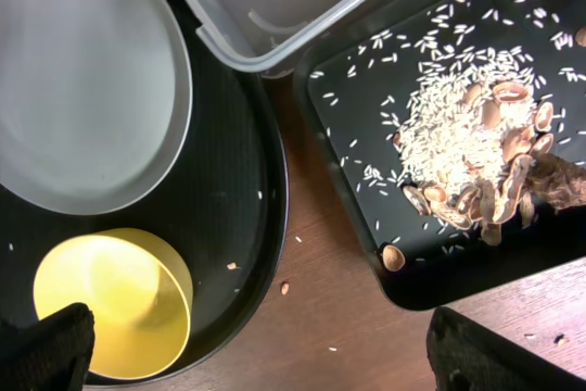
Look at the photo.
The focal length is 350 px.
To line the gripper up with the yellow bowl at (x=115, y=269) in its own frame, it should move 4.8 inches left and 4.4 inches down.
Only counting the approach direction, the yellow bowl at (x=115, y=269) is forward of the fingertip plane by 6.8 inches.
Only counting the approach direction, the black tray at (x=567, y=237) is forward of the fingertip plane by 5.1 inches.
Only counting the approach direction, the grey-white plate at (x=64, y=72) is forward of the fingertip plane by 7.9 inches.
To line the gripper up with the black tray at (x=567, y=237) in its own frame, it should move 8.1 inches right and 2.0 inches down.
